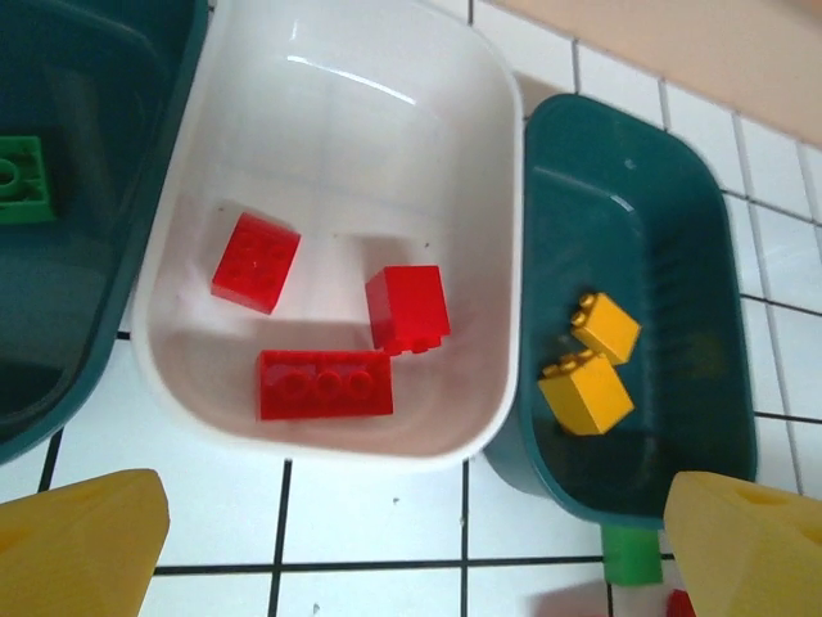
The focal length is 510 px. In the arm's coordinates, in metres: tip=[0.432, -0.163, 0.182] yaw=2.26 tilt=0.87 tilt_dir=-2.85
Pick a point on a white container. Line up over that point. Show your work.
White container: pixel (357, 122)
Spot straight below the gripper: (261, 484)
Offset right in the picture ≈ 0.036 m
Offset up in the picture ≈ 0.211 m
Picture right, in the arm's axes = (cos(yaw), sin(yaw)) = (cos(2.26), sin(2.26)) = (-0.636, 0.772)
Picture up, in the arm's axes = (-sin(yaw), cos(yaw)) = (-0.772, -0.636)
Move = offset right × picture right + offset up × picture up = 0.036 × (-0.636, 0.772) + 0.211 × (-0.772, -0.636) = (-0.186, -0.106) m
New position = tip + move = (0.432, -0.163) + (-0.186, -0.106) = (0.246, -0.269) m
Length of the move = √((-0.186)² + (-0.106)²) = 0.214 m
Lined up before moving (within 0.02 m)? 0.214 ≥ 0.02, so no
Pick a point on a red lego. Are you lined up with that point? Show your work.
Red lego: pixel (252, 270)
Spot straight below the gripper: (261, 484)
Offset right in the picture ≈ -0.017 m
Offset up in the picture ≈ 0.098 m
Picture right, in the arm's axes = (cos(yaw), sin(yaw)) = (cos(2.26), sin(2.26)) = (-0.636, 0.772)
Picture up, in the arm's axes = (-sin(yaw), cos(yaw)) = (-0.772, -0.636)
Move = offset right × picture right + offset up × picture up = -0.017 × (-0.636, 0.772) + 0.098 × (-0.772, -0.636) = (-0.065, -0.075) m
New position = tip + move = (0.432, -0.163) + (-0.065, -0.075) = (0.367, -0.238) m
Length of the move = √((-0.065)² + (-0.075)²) = 0.099 m
Lined up (within 0.02 m)? 0.099 ≥ 0.02, so no
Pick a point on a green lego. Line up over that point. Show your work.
Green lego: pixel (23, 187)
Spot straight below the gripper: (261, 484)
Offset right in the picture ≈ -0.115 m
Offset up in the picture ≈ 0.120 m
Picture right, in the arm's axes = (cos(yaw), sin(yaw)) = (cos(2.26), sin(2.26)) = (-0.636, 0.772)
Picture up, in the arm's axes = (-sin(yaw), cos(yaw)) = (-0.772, -0.636)
Move = offset right × picture right + offset up × picture up = -0.115 × (-0.636, 0.772) + 0.120 × (-0.772, -0.636) = (-0.019, -0.165) m
New position = tip + move = (0.432, -0.163) + (-0.019, -0.165) = (0.413, -0.328) m
Length of the move = √((-0.019)² + (-0.165)²) = 0.166 m
Lined up before moving (within 0.02 m)? 0.166 ≥ 0.02, so no
